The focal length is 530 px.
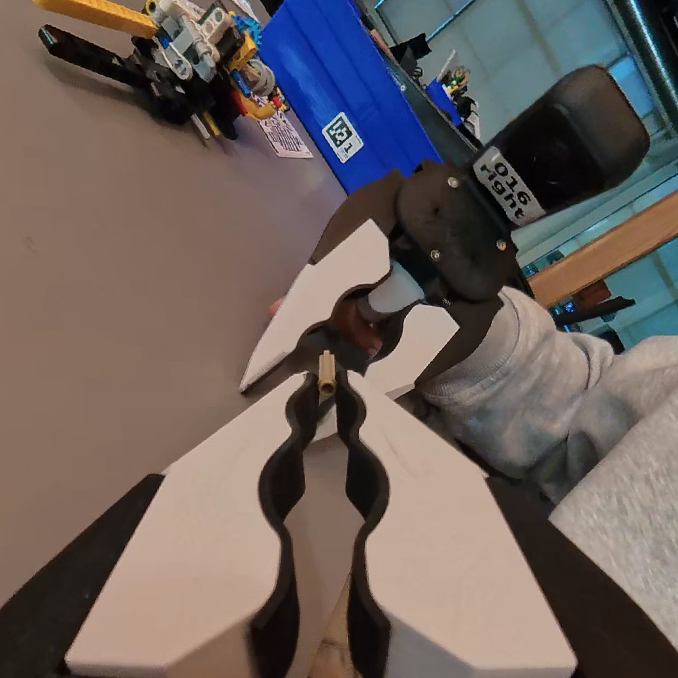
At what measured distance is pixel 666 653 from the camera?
6.1cm

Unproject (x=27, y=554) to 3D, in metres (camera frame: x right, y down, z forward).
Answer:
(-0.074, 0.052, 0.117)

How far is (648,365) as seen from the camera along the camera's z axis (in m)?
0.39

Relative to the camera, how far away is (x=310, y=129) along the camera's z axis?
62.7cm

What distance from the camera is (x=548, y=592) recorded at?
69mm

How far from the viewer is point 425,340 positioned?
10.20 inches

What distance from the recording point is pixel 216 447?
0.10m

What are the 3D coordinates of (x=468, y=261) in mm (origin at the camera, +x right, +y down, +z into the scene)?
(65, -34, 276)

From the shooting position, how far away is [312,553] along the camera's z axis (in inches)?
8.16

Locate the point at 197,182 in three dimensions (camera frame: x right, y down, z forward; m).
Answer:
(-0.080, -0.083, 0.314)

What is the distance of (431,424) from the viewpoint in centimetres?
42.4

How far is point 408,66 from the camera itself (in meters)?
2.14
